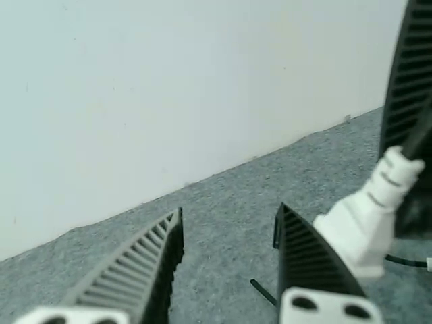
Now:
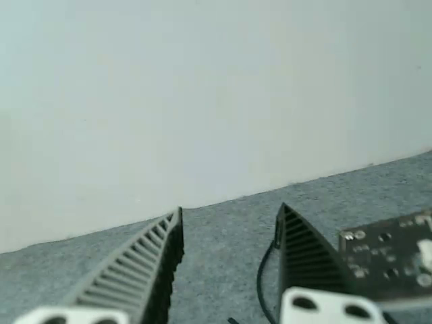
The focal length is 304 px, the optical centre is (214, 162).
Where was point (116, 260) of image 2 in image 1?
on the gripper
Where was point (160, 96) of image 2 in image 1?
[32, 109]
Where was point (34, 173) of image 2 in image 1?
out of view
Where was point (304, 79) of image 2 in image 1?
[185, 83]
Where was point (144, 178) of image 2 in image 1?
[26, 201]
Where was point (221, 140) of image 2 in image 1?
[110, 150]
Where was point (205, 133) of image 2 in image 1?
[91, 144]
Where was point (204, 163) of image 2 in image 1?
[94, 176]
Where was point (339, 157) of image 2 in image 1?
[227, 153]
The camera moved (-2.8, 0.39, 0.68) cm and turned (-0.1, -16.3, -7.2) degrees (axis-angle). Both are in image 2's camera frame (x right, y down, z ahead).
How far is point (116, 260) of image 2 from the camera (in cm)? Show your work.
In image 1: it moves with the camera, so can't triangulate
Estimated depth ~ 9.3 cm
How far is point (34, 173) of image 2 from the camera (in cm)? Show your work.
In image 1: out of view, so can't triangulate
Estimated depth ~ 47.9 cm
